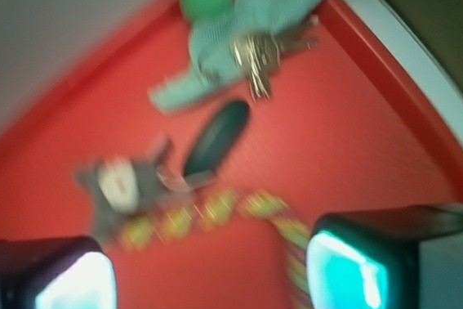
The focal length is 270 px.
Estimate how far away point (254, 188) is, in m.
0.211
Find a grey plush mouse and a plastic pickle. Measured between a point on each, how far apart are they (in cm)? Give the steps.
Grey plush mouse: at (123, 188), depth ≈ 19.9 cm
Plastic pickle: at (216, 136), depth ≈ 20.6 cm
Difference in the image plane ≈ 7.9 cm
Depth difference = 20.6 - 19.9 = 0.7 cm
Total distance = √(difference in the image plane² + depth difference²) = √(7.9² + 0.7²) = 7.9 cm
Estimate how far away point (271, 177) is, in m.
0.211
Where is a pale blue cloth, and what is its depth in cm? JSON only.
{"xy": [246, 33], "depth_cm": 20.8}
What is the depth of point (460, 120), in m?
0.203
